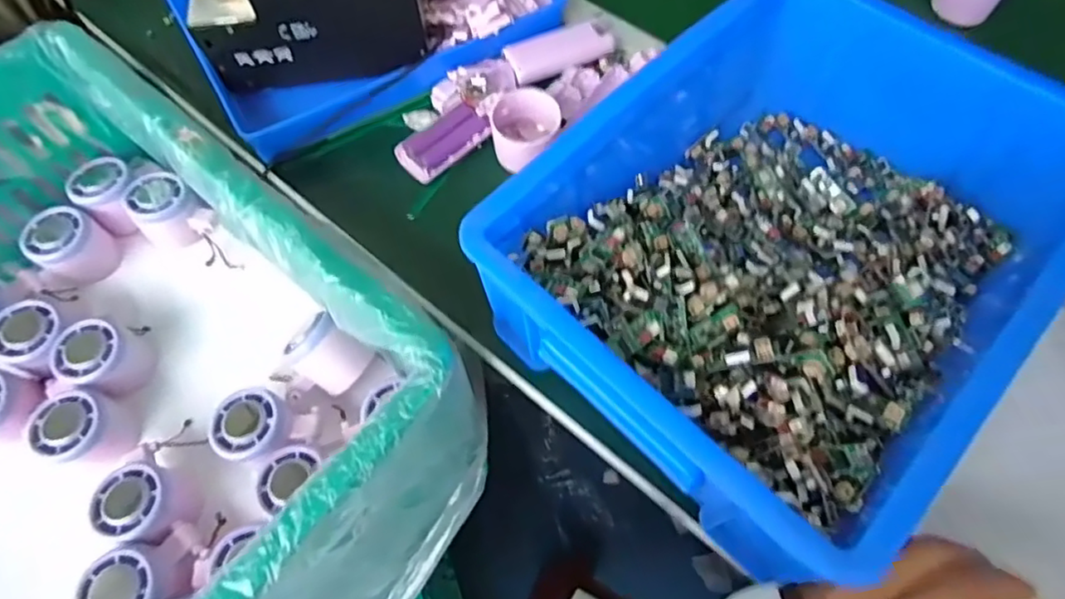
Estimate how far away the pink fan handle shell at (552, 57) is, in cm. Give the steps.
Endpoints: (511, 69), (610, 32)
Actual size ≈ 9.8 cm
Size in pixels = √((610 − 511)² + (69 − 32)²) = 106 px
Focal length ≈ 600 px
Depth = focal length × actual size ÷ size in pixels = 600 × 9.8 ÷ 106 = 55.5 cm
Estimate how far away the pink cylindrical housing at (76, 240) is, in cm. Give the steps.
Endpoints: (35, 215), (108, 276)
Actual size ≈ 8.9 cm
Size in pixels = √((108 − 35)² + (276 − 215)²) = 95 px
Depth = focal length × actual size ÷ size in pixels = 600 × 8.9 ÷ 95 = 56.2 cm
